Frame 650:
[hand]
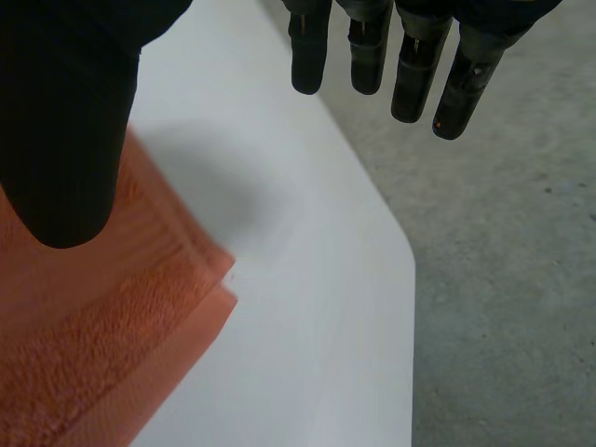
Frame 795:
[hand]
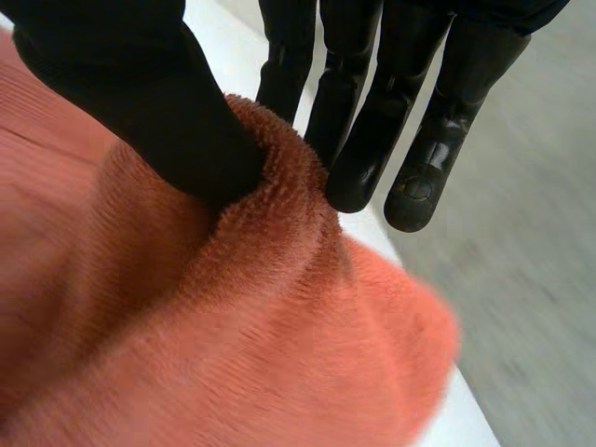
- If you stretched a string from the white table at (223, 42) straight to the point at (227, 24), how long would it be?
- My estimate is 94 mm.
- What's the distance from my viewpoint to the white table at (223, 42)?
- Depth: 580 mm.
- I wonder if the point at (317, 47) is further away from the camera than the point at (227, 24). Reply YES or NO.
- YES
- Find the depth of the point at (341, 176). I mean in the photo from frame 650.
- Depth: 473 mm.
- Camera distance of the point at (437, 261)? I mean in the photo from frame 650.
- Roughly 614 mm.
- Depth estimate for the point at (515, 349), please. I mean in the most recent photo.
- About 540 mm from the camera.
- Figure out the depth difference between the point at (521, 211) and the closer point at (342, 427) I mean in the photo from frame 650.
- Depth difference is 292 mm.
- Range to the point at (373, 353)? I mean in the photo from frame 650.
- Approximately 332 mm.
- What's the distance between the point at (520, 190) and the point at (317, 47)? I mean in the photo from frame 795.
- Looks like 526 mm.
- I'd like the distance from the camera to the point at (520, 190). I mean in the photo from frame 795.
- Roughly 564 mm.
